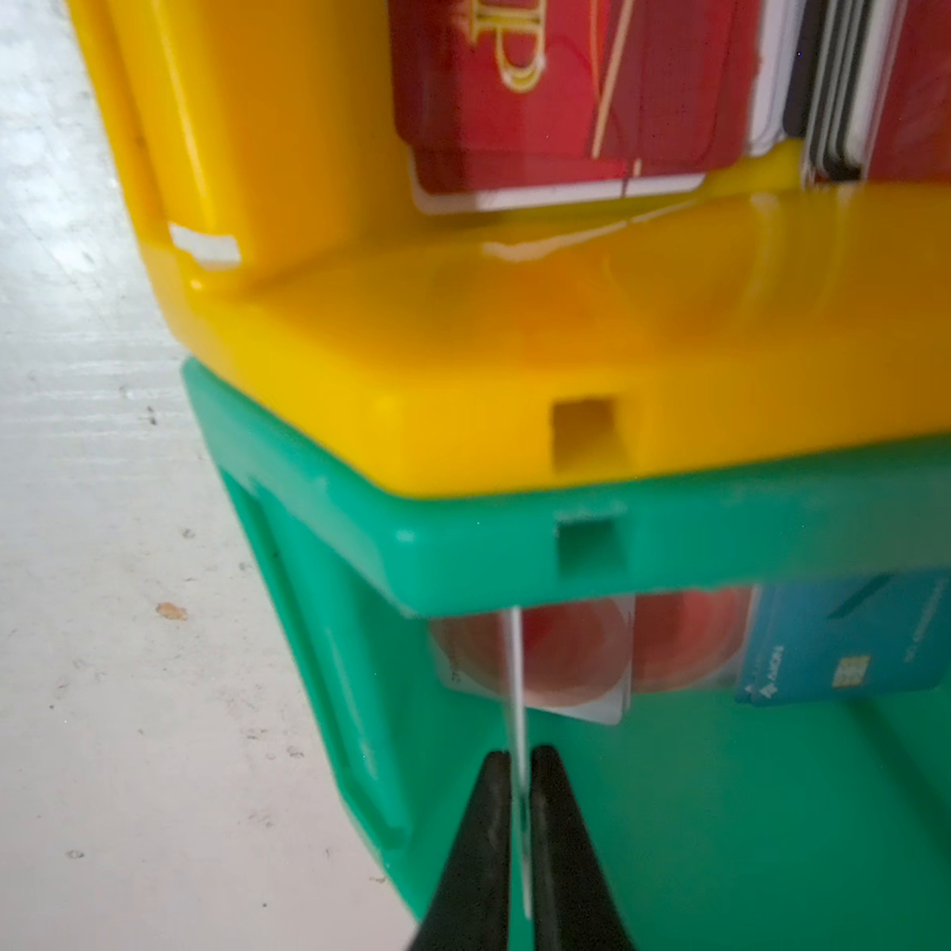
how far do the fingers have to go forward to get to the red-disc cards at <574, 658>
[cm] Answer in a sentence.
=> Looking down the gripper's axis, the fingertips are behind the red-disc cards at <574, 658> by 4.0 centimeters.
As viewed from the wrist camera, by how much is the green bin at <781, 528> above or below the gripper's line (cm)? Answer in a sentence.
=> To bring the jaws onto the green bin at <781, 528> vertically in the wrist view, the gripper should travel 6.2 centimeters up.
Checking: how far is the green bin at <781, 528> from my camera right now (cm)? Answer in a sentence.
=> The z-distance from the camera to the green bin at <781, 528> is 4.7 centimeters.
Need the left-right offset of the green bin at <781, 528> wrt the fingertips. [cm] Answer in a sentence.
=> The left/right displacement of the green bin at <781, 528> relative to the tool tip is 2.4 centimeters to the right.
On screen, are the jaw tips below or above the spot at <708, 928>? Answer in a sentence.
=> In the camera image, the jaw tips are above the spot at <708, 928>.
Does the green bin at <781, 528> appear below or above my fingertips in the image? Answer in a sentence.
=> In the image, the green bin at <781, 528> is above the fingertips.
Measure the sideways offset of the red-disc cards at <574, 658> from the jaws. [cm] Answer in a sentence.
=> In the left-right direction, the red-disc cards at <574, 658> is displaced from the claw by 1.4 centimeters to the right.
